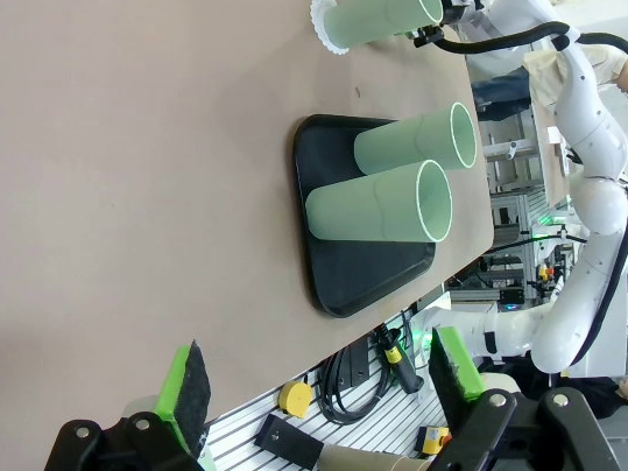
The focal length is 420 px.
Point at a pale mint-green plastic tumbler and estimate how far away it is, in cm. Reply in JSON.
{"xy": [401, 203], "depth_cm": 40.9}
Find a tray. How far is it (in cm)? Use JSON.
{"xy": [352, 273], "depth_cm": 56.9}
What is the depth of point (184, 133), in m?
0.39
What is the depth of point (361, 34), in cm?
56.6
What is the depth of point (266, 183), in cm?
47.0
